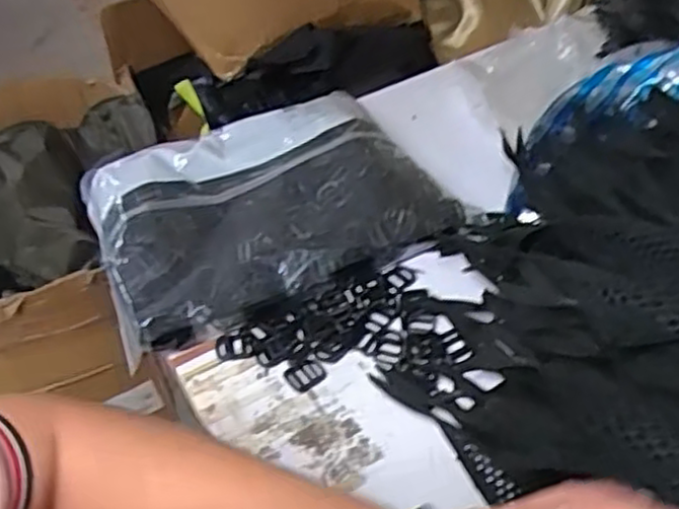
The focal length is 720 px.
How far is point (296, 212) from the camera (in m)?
0.718
